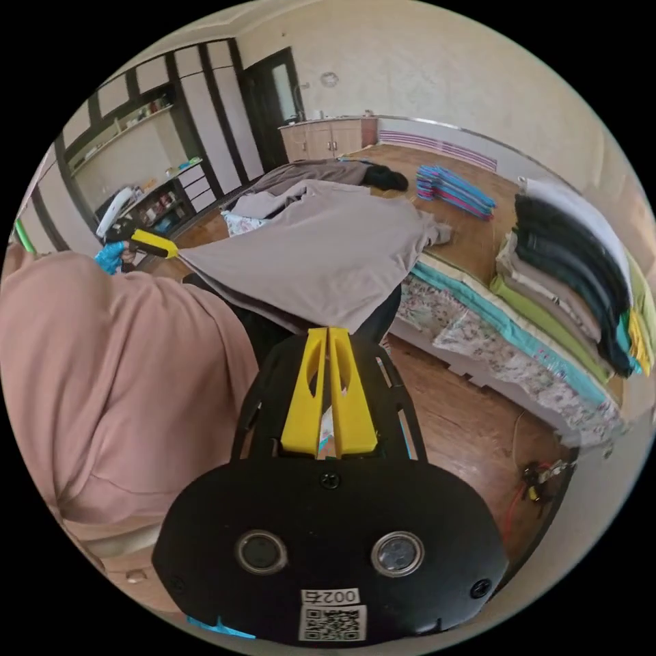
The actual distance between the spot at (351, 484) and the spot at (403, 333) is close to 103.7 cm.
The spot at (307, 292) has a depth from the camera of 37.9 cm.
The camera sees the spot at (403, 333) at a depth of 100.2 cm.
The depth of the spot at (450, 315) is 61.5 cm.
